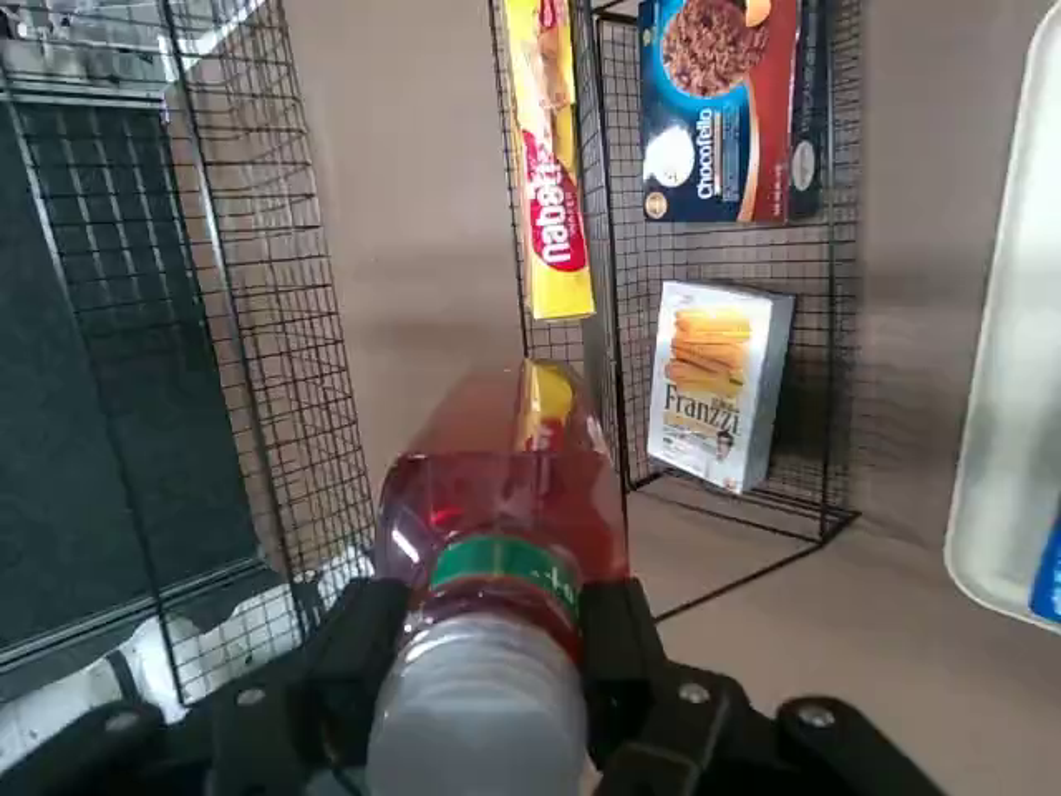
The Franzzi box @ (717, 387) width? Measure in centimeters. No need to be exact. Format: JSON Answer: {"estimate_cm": 10}
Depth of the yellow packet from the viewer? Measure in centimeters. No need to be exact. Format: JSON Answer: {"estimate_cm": 35}
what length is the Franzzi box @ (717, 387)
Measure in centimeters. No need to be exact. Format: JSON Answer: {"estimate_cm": 16}
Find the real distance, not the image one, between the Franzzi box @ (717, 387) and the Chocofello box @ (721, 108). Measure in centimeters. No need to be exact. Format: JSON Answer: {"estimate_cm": 20}
